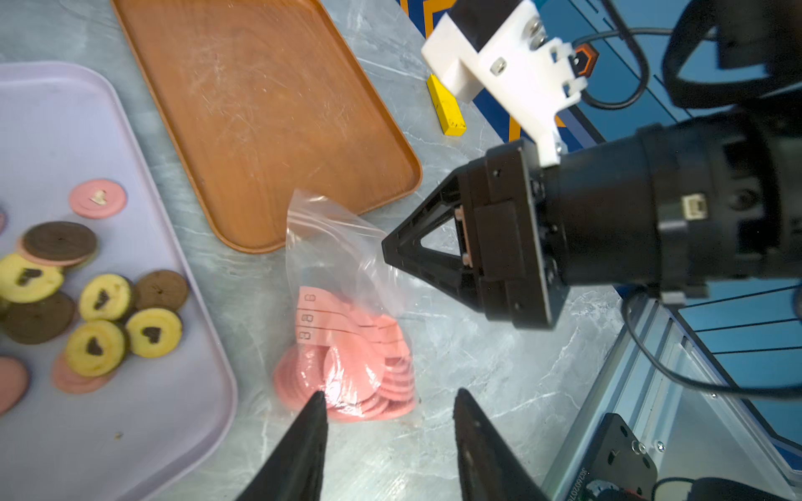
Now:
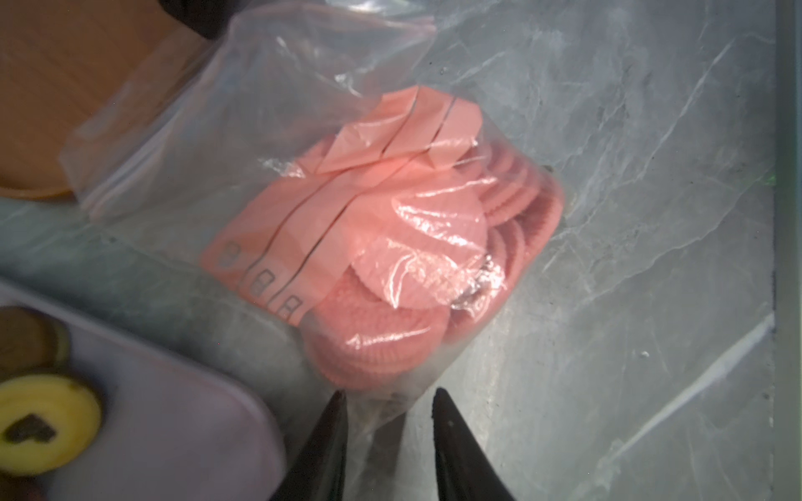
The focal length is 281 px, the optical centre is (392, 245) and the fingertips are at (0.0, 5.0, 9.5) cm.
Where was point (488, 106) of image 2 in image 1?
[423, 335]
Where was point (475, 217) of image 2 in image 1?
[372, 385]
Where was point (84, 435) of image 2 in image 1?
[166, 349]
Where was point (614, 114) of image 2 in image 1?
[479, 384]
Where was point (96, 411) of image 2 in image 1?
[177, 341]
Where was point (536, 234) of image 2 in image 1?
[388, 412]
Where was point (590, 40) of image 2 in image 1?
[488, 340]
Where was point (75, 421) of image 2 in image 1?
[168, 341]
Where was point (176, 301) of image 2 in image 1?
[234, 320]
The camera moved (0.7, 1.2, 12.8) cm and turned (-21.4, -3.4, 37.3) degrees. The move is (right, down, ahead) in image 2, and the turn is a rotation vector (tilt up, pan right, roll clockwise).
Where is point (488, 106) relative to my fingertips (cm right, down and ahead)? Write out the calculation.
Same point in image 1: (423, 335)
Lens distortion: small, but non-square pixels can throw off triangulation
Depth ≈ 14.1 cm
Right of the camera ≈ 4.8 cm
Down from the camera ≈ -6.6 cm
From the fingertips = (right, down, depth) - fingertips = (4.8, -6.6, 14.1) - (0.0, 5.0, 9.5) = (4.8, -11.6, 4.6) cm
Between the fingers? no
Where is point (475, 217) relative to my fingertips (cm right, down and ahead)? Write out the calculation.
Same point in image 1: (372, 385)
Lens distortion: small, but non-square pixels can throw off triangulation
Depth ≈ 8.2 cm
Right of the camera = (x - centre x) · depth / focal length = (475 - 392) · 8.2 / 281 = 2.4 cm
Down from the camera = (y - centre y) · depth / focal length = (217 - 245) · 8.2 / 281 = -0.8 cm
From the fingertips = (right, down, depth) - fingertips = (2.4, -0.8, 8.2) - (0.0, 5.0, 9.5) = (2.4, -5.8, -1.3) cm
Between the fingers? no
